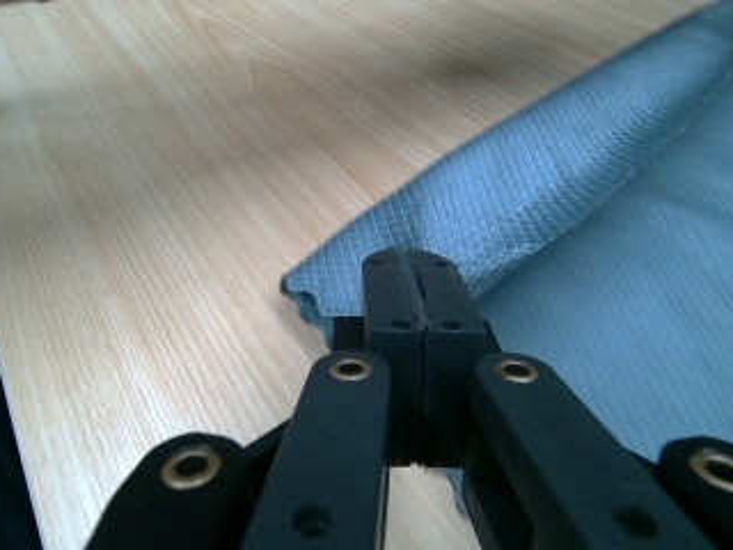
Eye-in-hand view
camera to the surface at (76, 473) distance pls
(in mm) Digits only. 126
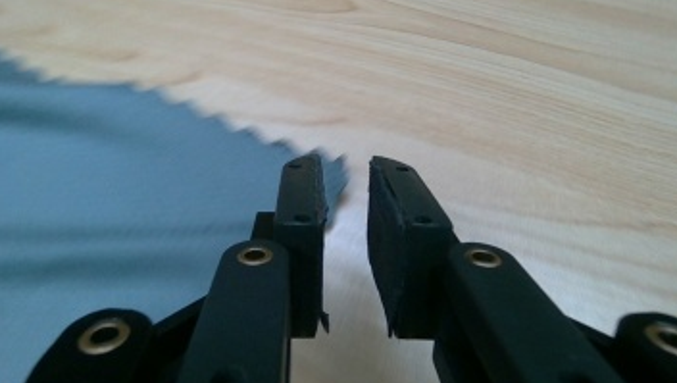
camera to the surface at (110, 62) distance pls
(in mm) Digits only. 173
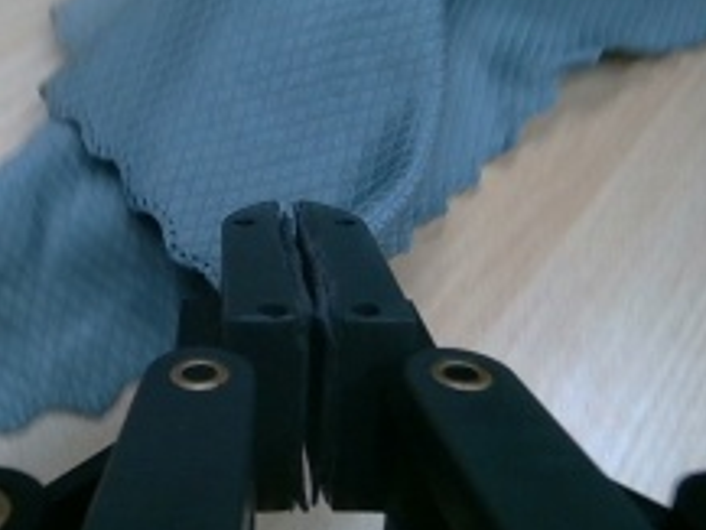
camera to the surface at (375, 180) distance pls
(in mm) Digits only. 127
